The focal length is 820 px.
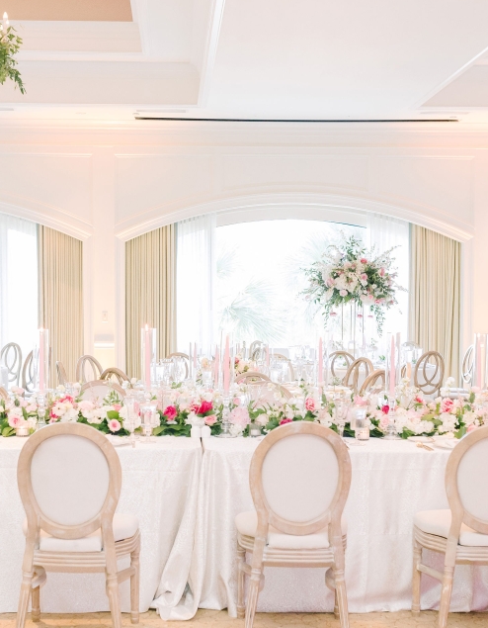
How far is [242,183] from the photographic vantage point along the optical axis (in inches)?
410

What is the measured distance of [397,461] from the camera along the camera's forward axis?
436 centimetres

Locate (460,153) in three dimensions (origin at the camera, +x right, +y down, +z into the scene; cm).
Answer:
(277, -204, 1054)

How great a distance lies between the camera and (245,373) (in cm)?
709

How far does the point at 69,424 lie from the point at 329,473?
122 centimetres

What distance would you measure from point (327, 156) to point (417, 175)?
1177 mm

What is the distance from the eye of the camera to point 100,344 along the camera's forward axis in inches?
405

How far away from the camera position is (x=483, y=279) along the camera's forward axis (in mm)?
10631

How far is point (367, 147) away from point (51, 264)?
14.2ft

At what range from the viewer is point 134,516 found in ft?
13.3

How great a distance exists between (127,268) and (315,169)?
8.91 feet

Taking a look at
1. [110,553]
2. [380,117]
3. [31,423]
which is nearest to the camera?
[110,553]

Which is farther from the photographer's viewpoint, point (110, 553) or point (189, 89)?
point (189, 89)

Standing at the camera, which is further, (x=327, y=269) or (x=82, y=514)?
(x=327, y=269)

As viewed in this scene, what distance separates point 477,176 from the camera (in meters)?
10.5

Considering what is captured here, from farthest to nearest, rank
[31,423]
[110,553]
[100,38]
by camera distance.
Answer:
[100,38] → [31,423] → [110,553]

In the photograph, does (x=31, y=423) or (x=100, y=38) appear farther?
(x=100, y=38)

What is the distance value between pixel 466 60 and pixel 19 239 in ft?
20.3

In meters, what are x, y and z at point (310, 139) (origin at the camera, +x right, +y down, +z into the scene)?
(0.84, -2.20, 10.42)

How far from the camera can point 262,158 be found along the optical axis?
411 inches

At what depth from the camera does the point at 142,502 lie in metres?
4.29

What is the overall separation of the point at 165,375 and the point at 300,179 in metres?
4.74

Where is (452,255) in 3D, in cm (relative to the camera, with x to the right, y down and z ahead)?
(275, -77, 1084)
